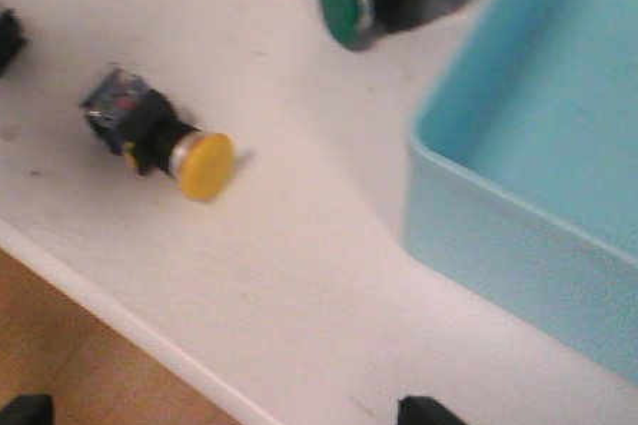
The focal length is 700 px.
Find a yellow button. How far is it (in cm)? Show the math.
Position in the image: (206, 168)
Endpoints: (190, 196), (226, 136)
Size in pixels = √((226 − 190)² + (196 − 136)²) = 70 px
True size ≈ 3.6 cm
Depth = focal length × true size ÷ size in pixels = 700 × 3.6 ÷ 70 = 36.0 cm
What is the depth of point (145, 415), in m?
1.085
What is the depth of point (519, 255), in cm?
28.2
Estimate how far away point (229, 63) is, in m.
0.407
